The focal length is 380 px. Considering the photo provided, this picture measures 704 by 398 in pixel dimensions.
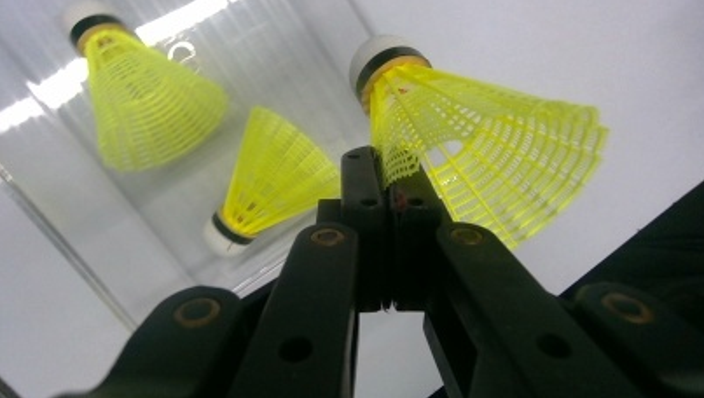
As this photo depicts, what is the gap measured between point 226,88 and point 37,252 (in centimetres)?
14.3

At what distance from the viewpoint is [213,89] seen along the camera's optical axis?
21.7 centimetres

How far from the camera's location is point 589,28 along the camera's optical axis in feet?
0.86

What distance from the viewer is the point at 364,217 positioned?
0.09 metres

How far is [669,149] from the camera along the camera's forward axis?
0.935 feet

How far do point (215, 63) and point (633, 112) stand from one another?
11.58 inches

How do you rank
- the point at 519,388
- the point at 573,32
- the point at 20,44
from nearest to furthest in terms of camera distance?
the point at 519,388
the point at 20,44
the point at 573,32

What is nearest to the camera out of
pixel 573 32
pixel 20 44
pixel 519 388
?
pixel 519 388

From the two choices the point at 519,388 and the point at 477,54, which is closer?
the point at 519,388

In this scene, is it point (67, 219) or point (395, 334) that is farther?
point (395, 334)

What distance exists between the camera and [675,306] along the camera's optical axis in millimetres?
333

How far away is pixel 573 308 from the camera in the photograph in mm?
62

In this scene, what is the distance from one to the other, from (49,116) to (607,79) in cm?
35.9

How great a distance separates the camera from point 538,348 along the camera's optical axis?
0.05 metres

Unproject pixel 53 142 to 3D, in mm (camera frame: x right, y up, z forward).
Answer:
(-166, 32, 211)

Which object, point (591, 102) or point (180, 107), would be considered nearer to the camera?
point (180, 107)

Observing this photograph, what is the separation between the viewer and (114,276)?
0.738ft

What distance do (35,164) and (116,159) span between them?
44 mm

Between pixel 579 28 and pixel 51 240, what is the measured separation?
1.193 ft

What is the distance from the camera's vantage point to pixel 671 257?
1.148ft

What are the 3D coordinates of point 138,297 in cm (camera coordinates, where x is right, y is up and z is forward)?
(-13.0, -6.0, 22.9)

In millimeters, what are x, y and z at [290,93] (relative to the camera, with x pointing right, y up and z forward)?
(-37, 64, 230)

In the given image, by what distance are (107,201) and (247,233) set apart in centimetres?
8.8
